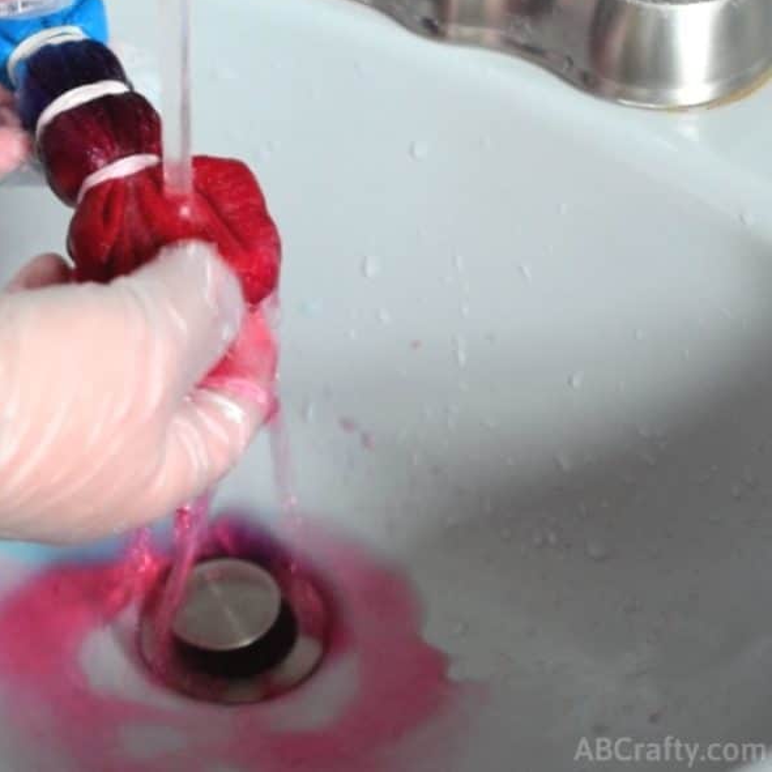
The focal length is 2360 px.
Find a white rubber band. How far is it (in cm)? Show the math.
Position in the image: (79, 101)
Opposite edges: (34, 132), (124, 82)
Size in pixels = sqrt((124 - 34)^2 + (132 - 82)^2) = 103 px
Real size: about 3.0 cm
Distance = focal length * real size / size in pixels = 2360 * 3.0 / 103 = 68.7 cm
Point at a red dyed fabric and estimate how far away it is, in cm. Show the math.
Position in the image: (170, 220)
Opposite edges: (71, 222), (274, 225)
Size in pixels = sqrt((274 - 71)^2 + (225 - 222)^2) = 203 px
Real size: about 5.6 cm
Distance = focal length * real size / size in pixels = 2360 * 5.6 / 203 = 65.1 cm
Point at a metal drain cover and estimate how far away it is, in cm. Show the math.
Position in the image: (235, 634)
Opposite edges: (140, 644), (329, 621)
Size in pixels = sqrt((329 - 140)^2 + (644 - 621)^2) = 190 px
Real size: about 6.0 cm
Distance = focal length * real size / size in pixels = 2360 * 6.0 / 190 = 74.5 cm
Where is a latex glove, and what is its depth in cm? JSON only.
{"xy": [65, 400], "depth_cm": 57.6}
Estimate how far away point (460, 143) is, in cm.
72.6
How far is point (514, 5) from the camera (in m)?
0.698
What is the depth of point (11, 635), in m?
0.739
